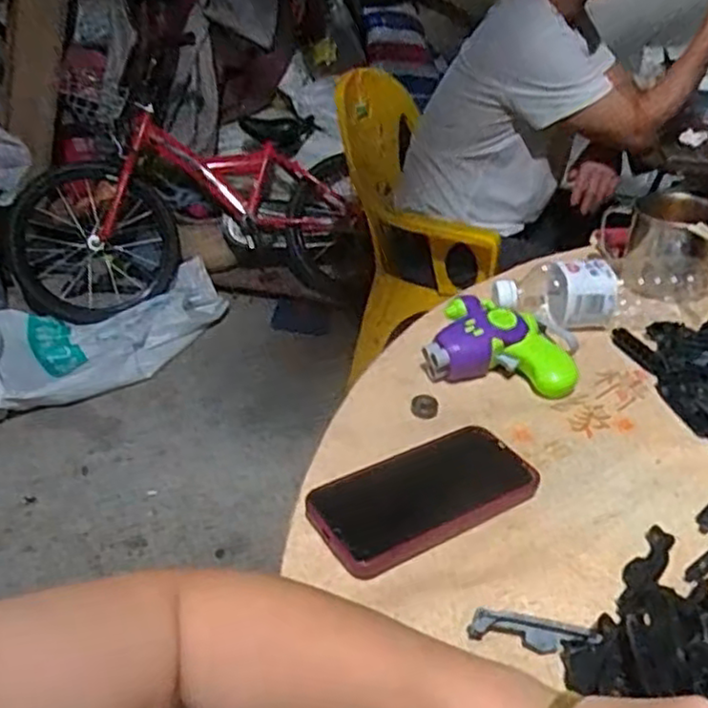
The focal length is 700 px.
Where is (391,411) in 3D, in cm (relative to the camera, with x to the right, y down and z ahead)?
(3.1, 4.7, 56.7)

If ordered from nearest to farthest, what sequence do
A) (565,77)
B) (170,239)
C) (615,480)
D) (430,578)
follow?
(430,578), (615,480), (565,77), (170,239)

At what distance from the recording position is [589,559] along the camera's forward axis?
453 mm

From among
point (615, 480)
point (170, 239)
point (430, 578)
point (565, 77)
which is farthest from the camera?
point (170, 239)

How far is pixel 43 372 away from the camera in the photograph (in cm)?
164.4

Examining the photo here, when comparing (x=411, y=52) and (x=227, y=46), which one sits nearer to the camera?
(x=227, y=46)

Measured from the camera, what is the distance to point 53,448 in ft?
5.01

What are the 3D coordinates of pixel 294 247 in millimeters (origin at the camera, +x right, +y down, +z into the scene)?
(-174, -310, 2027)

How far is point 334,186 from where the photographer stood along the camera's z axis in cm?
202.9

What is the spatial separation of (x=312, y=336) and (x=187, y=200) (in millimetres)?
515

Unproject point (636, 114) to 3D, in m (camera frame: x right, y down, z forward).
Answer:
(0.541, -0.459, 1.332)

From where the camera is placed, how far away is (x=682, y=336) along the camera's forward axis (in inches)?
25.27

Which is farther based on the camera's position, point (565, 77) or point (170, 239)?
point (170, 239)

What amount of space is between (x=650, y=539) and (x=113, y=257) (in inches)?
68.23

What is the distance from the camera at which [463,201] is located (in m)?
1.49

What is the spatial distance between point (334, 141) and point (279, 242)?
0.33 meters

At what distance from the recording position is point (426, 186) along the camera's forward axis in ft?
5.03

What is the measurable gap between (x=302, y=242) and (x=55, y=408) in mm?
835

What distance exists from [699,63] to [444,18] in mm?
1449

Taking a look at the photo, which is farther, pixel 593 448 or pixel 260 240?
pixel 260 240

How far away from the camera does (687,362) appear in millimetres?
616

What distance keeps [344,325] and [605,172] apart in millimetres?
924

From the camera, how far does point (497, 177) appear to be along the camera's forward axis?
1.45m
